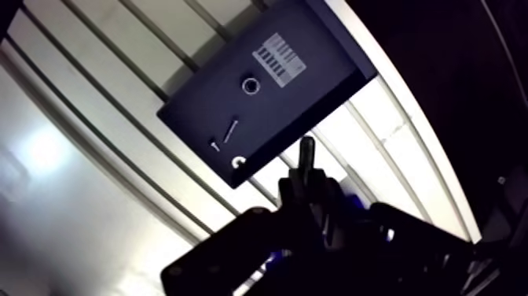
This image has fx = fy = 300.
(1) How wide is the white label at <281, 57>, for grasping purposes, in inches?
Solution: 2.0 in
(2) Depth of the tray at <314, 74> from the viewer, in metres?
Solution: 0.317 m from the camera.
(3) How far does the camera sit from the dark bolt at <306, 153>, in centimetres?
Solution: Depth: 17.4 cm.
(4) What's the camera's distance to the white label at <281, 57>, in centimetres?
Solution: About 30.9 cm from the camera.
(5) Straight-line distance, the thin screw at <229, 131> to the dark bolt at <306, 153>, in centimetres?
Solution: Just about 17.8 cm.
